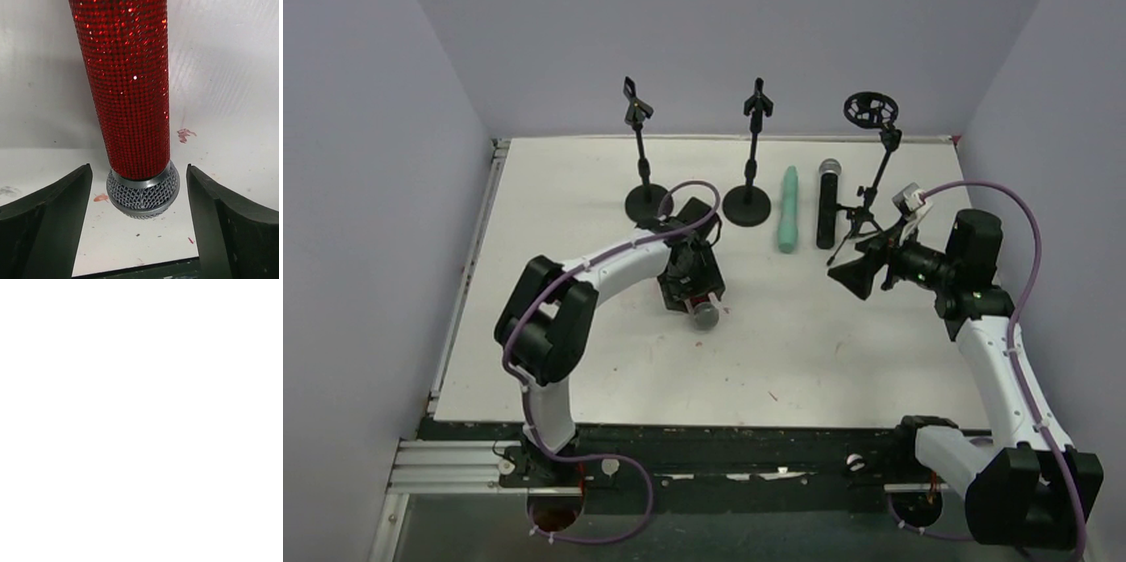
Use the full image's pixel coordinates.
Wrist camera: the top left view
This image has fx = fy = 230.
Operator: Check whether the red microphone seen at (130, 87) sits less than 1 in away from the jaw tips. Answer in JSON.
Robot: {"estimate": false}
